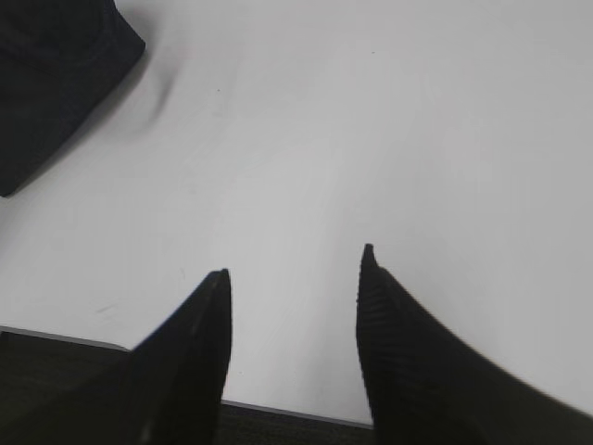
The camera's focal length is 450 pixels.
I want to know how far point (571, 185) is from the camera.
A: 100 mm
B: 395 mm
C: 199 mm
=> B: 395 mm
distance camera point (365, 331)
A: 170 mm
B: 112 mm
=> B: 112 mm
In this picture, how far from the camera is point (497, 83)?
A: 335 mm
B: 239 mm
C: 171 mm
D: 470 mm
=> D: 470 mm
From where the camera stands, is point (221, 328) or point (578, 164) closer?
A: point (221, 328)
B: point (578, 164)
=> A: point (221, 328)
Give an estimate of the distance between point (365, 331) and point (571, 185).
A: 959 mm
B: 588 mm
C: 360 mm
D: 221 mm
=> C: 360 mm
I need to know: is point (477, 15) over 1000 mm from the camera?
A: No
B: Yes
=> A: No
